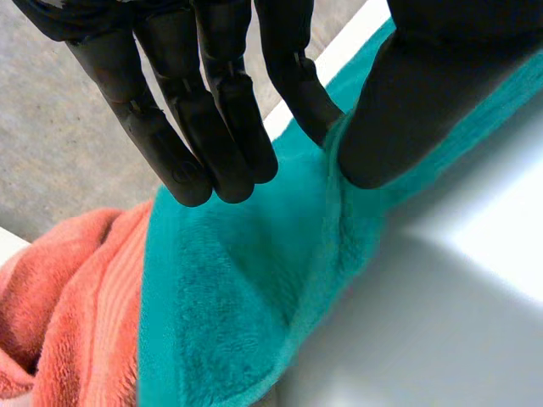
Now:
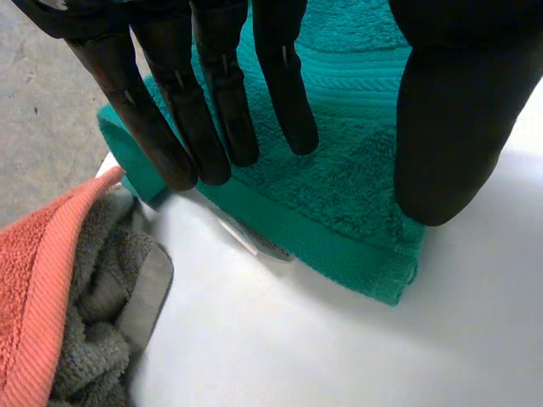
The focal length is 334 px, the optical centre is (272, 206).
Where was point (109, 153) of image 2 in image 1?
hidden
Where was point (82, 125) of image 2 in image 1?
hidden
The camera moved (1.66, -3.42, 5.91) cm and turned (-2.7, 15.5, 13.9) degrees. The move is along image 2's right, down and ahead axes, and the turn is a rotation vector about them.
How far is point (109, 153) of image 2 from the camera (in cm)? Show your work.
Match in image 1: hidden, so can't triangulate
Depth by eye: about 48.8 cm
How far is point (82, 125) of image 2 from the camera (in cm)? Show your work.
Match in image 1: hidden, so can't triangulate
Depth by eye: about 46.4 cm
